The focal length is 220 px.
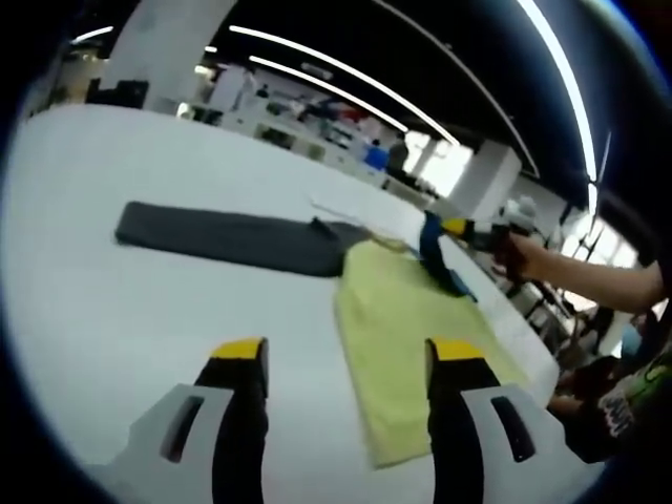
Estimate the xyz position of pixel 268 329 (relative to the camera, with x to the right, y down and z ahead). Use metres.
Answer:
(-0.068, 0.072, 0.178)

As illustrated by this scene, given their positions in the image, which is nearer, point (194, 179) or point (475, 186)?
point (194, 179)

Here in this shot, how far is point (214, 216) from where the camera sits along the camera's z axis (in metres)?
0.27

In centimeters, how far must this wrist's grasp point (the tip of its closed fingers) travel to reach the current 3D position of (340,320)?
10.7

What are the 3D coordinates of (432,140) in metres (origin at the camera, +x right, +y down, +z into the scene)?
(2.564, -3.142, 5.740)

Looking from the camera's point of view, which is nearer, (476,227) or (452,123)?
(476,227)

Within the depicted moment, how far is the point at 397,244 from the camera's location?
1.676ft

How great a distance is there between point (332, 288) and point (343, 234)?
158 millimetres

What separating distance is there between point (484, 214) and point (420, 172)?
2.65m

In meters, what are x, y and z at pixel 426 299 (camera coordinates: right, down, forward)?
(0.139, 0.091, 0.356)

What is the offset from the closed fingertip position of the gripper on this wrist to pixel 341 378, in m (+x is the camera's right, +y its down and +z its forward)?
(-0.001, 0.063, 0.044)

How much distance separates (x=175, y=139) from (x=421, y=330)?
2.500 feet

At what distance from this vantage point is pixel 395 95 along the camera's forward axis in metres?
4.32

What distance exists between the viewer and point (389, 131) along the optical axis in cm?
632.3

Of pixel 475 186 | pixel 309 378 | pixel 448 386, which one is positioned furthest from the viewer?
pixel 475 186

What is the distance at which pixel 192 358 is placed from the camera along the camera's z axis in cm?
11.7

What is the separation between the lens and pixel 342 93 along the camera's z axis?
5.34m

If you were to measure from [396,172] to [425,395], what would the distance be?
2912mm

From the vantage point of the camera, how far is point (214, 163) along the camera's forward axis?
431 mm

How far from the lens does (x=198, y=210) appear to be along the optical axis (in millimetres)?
262

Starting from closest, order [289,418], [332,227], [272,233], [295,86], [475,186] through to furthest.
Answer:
[289,418] < [272,233] < [332,227] < [475,186] < [295,86]

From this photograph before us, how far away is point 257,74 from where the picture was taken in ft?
14.72

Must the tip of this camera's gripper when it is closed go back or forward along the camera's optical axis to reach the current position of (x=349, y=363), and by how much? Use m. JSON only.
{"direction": "forward", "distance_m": 0.062}

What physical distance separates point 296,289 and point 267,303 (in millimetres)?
45

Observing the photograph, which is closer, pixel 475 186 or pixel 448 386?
pixel 448 386

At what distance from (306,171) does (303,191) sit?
0.790 ft

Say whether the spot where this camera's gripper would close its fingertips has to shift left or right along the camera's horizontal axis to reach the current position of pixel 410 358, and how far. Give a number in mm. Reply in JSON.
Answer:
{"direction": "right", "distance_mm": 76}
